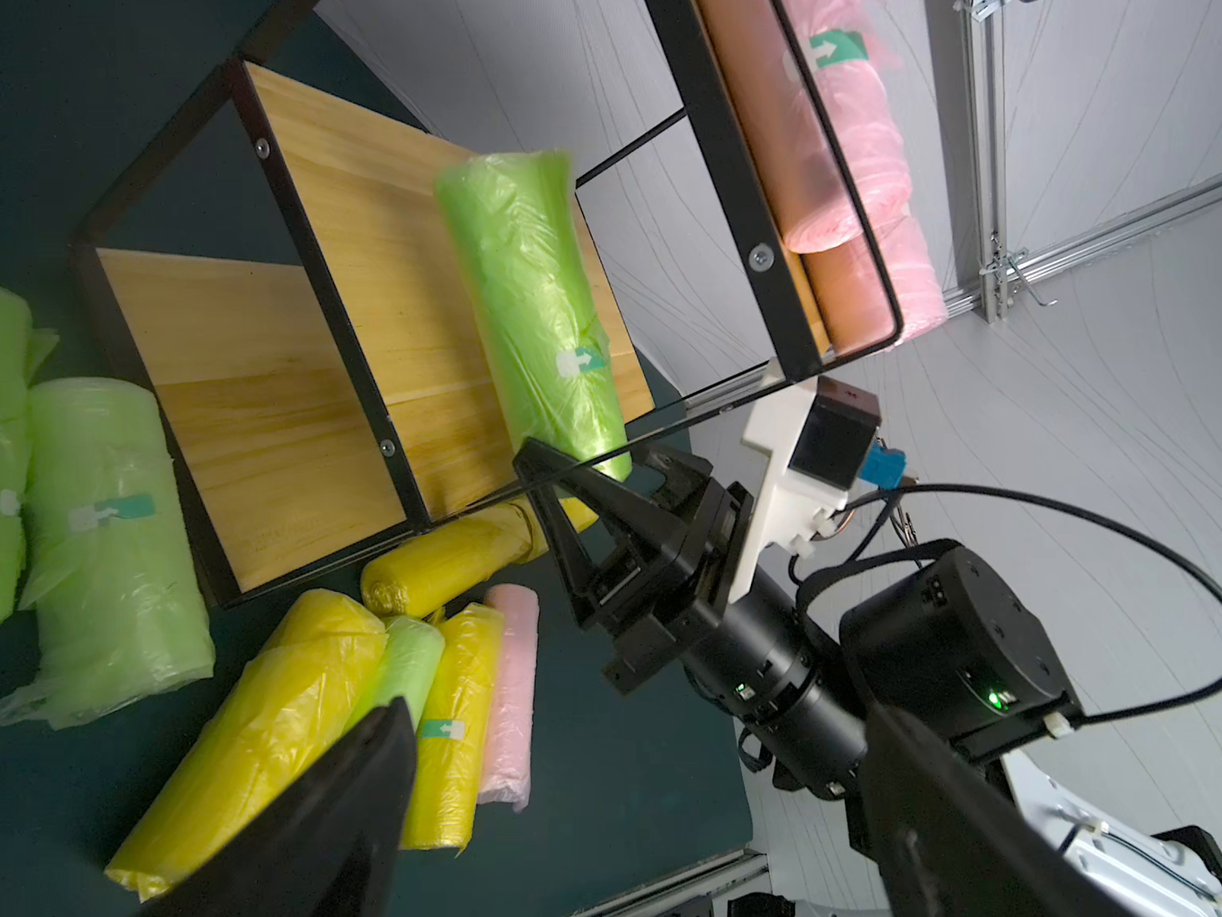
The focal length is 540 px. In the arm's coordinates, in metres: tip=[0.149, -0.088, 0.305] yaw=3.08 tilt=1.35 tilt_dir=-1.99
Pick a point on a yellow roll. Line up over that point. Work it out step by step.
Yellow roll: at (455, 719)
Where the gripper would land: (26, 830)
Error right in the image ≈ 0.175 m
Error up in the image ≈ 0.068 m
Image right, in the arm's axes = (cos(yaw), sin(yaw)) = (cos(3.08), sin(3.08)) = (-0.998, 0.062)
Image up, in the arm's axes = (-sin(yaw), cos(yaw)) = (-0.062, -0.998)
Move = error right × image right + error up × image up = 0.175 × (-0.998, 0.062) + 0.068 × (-0.062, -0.998) = (-0.179, -0.057) m
Goal = tip + move = (0.149, -0.088) + (-0.179, -0.057) = (-0.030, -0.145) m
Length of the move = √((-0.179)² + (-0.057)²) = 0.188 m
Already lined up (within 0.02 m)? 0.188 ≥ 0.02, so no
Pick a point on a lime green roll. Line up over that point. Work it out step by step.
Lime green roll: at (503, 196)
Where the gripper would land: (26, 830)
Error right in the image ≈ -0.016 m, after correcting for the viewing angle (in raw pixels, the point is right of the landing spot)
Error up in the image ≈ 0.219 m
Image right, in the arm's axes = (cos(yaw), sin(yaw)) = (cos(3.08), sin(3.08)) = (-0.998, 0.062)
Image up, in the arm's axes = (-sin(yaw), cos(yaw)) = (-0.062, -0.998)
Move = error right × image right + error up × image up = -0.016 × (-0.998, 0.062) + 0.219 × (-0.062, -0.998) = (0.002, -0.220) m
Goal = tip + move = (0.149, -0.088) + (0.002, -0.220) = (0.151, -0.308) m
Length of the move = √(0.002² + (-0.220)²) = 0.220 m
Already lined up (within 0.02 m)? 0.220 ≥ 0.02, so no
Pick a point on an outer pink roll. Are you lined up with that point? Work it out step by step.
Outer pink roll: at (514, 600)
Where the gripper would land: (26, 830)
Error right in the image ≈ 0.217 m
Error up in the image ≈ 0.163 m
Image right, in the arm's axes = (cos(yaw), sin(yaw)) = (cos(3.08), sin(3.08)) = (-0.998, 0.062)
Image up, in the arm's axes = (-sin(yaw), cos(yaw)) = (-0.062, -0.998)
Move = error right × image right + error up × image up = 0.217 × (-0.998, 0.062) + 0.163 × (-0.062, -0.998) = (-0.227, -0.149) m
Goal = tip + move = (0.149, -0.088) + (-0.227, -0.149) = (-0.078, -0.237) m
Length of the move = √((-0.227)² + (-0.149)²) = 0.272 m
Lined up (within 0.02 m)? 0.272 ≥ 0.02, so no
